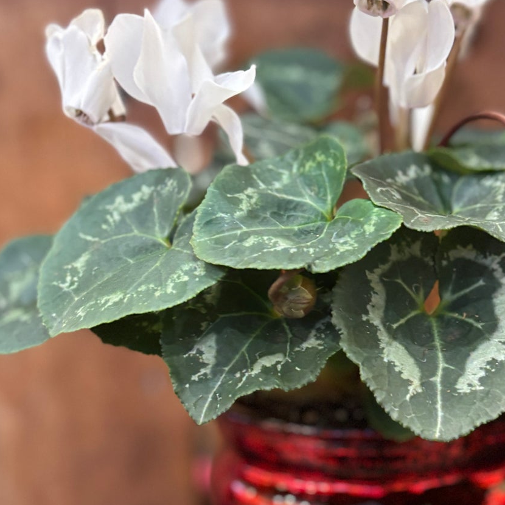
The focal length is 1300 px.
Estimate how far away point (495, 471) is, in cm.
41.0
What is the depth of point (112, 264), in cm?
37.5
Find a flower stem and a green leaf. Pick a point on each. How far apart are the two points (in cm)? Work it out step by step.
Flower stem: at (381, 88), depth ≈ 40.1 cm
Green leaf: at (453, 334), depth ≈ 36.2 cm
Offset across the image ≈ 8.0 cm
Depth offset = 40.1 - 36.2 = 3.9 cm
Distance = √(offset across the image² + depth offset²) = √(8.0² + 3.9²) = 8.9 cm
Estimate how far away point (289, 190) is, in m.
0.376
